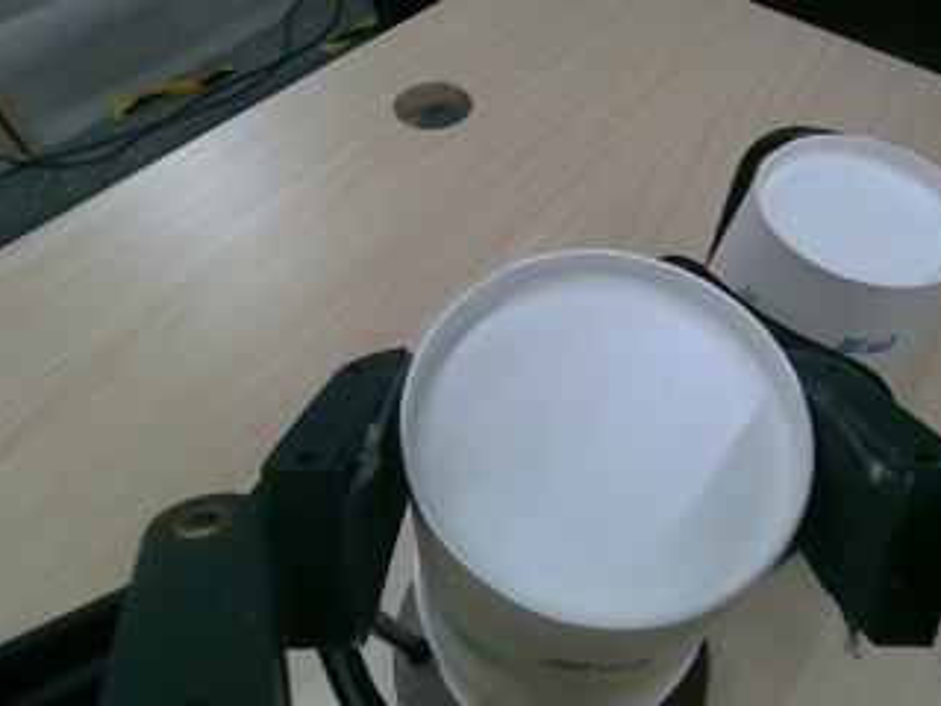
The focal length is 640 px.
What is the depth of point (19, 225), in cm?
119.2
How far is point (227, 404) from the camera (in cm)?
27.9
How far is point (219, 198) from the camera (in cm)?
34.9
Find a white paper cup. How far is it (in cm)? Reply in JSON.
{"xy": [607, 428], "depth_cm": 8.3}
